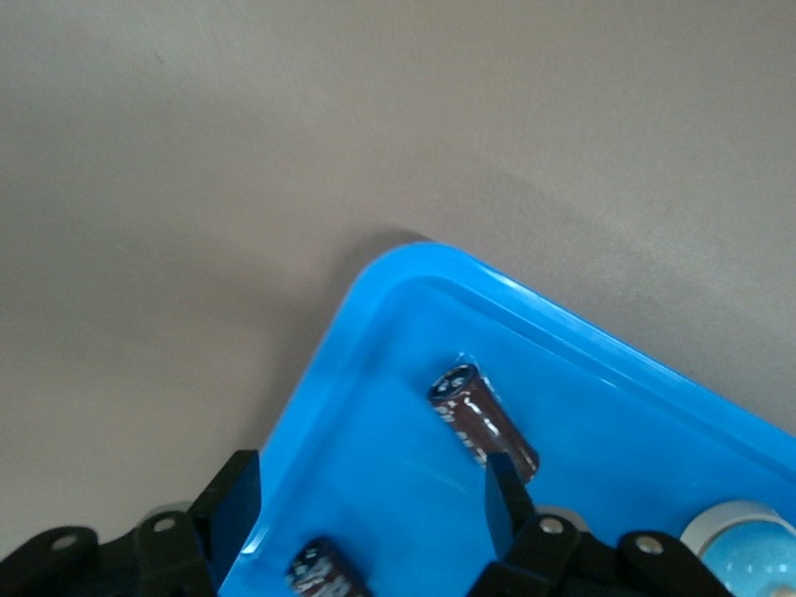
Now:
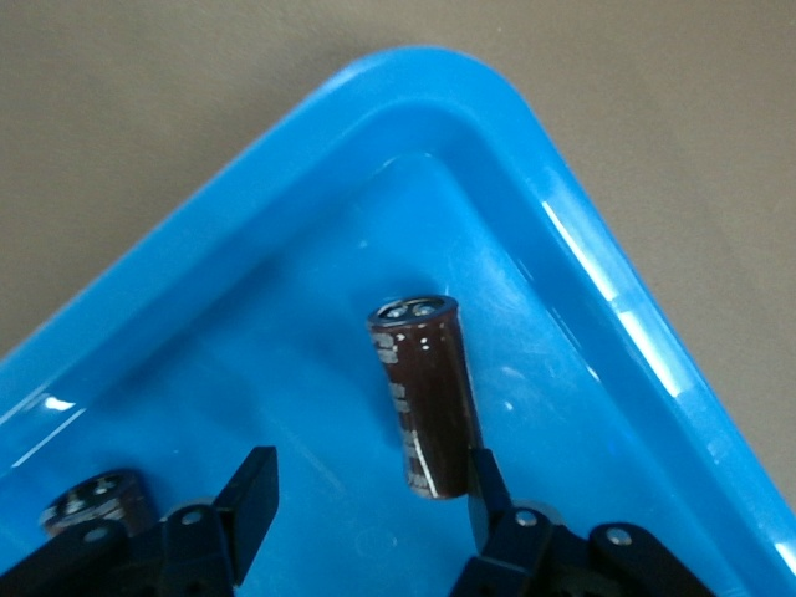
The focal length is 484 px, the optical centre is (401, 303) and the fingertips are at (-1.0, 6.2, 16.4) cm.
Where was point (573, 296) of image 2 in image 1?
[546, 338]
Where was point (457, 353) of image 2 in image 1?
[489, 398]
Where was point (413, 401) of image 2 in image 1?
[473, 438]
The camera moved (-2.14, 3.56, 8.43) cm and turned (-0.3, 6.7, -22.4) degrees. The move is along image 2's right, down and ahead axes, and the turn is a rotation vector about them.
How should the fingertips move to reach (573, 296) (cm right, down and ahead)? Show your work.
Same point in image 1: (546, 338)
Lens distortion: small
Without the rotation = (546, 338) rotated by (0.3, -6.7, 22.4) degrees = (465, 375)
Parallax in x = 465 - 573 = -108 px
Pixels from centre = 465 - 401 = 64 px
Depth = (focal length × move right - pixels from centre × move ahead) / parallax = (484 × (-2.14) - 64 × 8.43) / (-108) = (-1035.76 - 539.52) / (-108) = -1575.28 / (-108) = 14.6 cm
Right of the camera = (x - centre x) × depth / focal length = (573 - 401) × 14.6 / 484 = 5.2 cm
Down from the camera = (y - centre y) × depth / focal length = (296 - 303) × 14.6 / 484 = -0.2 cm
From the fingertips = (right, down, depth) - fingertips = (5.2, -0.2, 14.6) - (-1.0, 6.2, 16.4) = (6.2, -6.4, -1.8) cm
If I closed now, would that point be between the fingertips? no
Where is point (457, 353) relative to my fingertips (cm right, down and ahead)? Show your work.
Same point in image 1: (489, 398)
Lens distortion: small
Without the rotation = (489, 398) rotated by (0.3, -6.7, 22.4) degrees = (391, 410)
Parallax in x = 391 - 457 = -66 px
Pixels from centre = 391 - 401 = -10 px
Depth = (focal length × move right - pixels from centre × move ahead) / parallax = (484 × (-2.14) - (-10) × 8.43) / (-66) = (-1035.76 - (-84.3)) / (-66) = -951.46 / (-66) = 14.4 cm
Right of the camera = (x - centre x) × depth / focal length = (457 - 401) × 14.4 / 484 = 1.7 cm
Down from the camera = (y - centre y) × depth / focal length = (353 - 303) × 14.4 / 484 = 1.5 cm
From the fingertips = (right, down, depth) - fingertips = (1.7, 1.5, 14.4) - (-1.0, 6.2, 16.4) = (2.7, -4.7, -2.0) cm
If I closed now, would that point be between the fingertips? no
